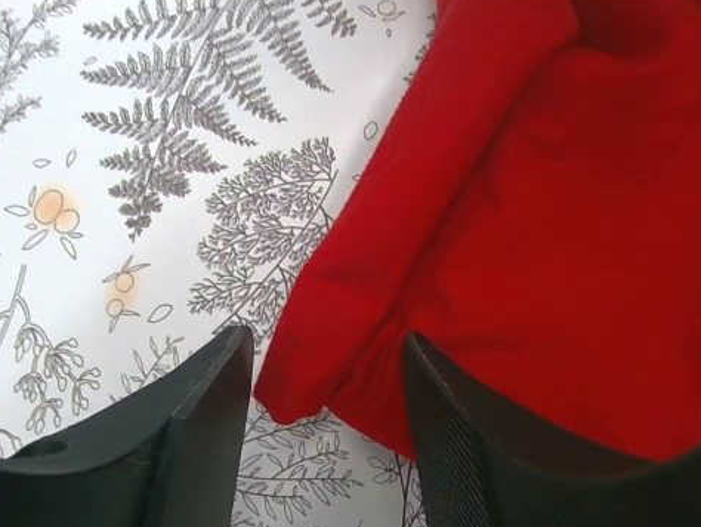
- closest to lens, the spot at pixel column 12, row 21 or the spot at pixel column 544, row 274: spot at pixel column 544, row 274
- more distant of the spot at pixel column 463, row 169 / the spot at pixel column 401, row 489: spot at pixel column 401, row 489
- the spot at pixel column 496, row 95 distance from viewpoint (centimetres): 13.6
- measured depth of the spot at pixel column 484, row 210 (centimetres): 15.2
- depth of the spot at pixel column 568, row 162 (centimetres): 15.0
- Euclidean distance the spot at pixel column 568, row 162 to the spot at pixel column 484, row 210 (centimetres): 2.4
